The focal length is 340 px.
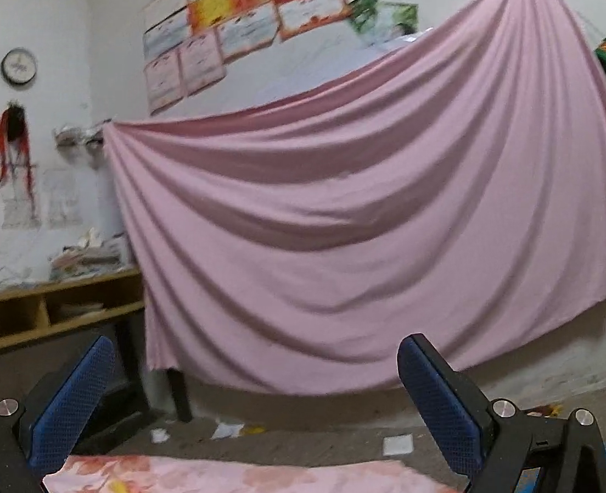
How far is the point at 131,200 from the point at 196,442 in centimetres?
99.4

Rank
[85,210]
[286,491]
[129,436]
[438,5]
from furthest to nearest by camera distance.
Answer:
[85,210] → [129,436] → [438,5] → [286,491]

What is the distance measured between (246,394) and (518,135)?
131.0 centimetres

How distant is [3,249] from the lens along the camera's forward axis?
90.9 cm

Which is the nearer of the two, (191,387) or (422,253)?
(422,253)

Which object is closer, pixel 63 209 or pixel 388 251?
pixel 388 251

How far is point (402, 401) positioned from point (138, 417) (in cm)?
117.6

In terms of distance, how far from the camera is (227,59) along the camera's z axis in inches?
44.86

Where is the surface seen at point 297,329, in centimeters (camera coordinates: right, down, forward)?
(-1.2, 25.5, 102.4)

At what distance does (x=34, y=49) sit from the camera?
40.69 inches

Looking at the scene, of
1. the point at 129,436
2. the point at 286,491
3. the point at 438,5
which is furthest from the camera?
the point at 129,436

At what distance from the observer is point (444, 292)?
2.976ft

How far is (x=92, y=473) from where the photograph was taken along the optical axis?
0.279 metres

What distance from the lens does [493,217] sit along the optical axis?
856mm

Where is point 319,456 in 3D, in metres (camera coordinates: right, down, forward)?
(0.079, 0.696, 0.972)

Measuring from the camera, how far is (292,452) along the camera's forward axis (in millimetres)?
1018

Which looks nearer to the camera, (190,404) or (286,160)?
(286,160)

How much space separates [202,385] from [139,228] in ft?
2.294

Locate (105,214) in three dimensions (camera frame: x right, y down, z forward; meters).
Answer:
(-0.920, -0.150, 1.381)

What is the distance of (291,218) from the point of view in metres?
1.039

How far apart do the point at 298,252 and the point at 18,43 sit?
162.6 cm

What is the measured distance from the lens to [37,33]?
1.032m

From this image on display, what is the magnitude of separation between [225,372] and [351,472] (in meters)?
0.909
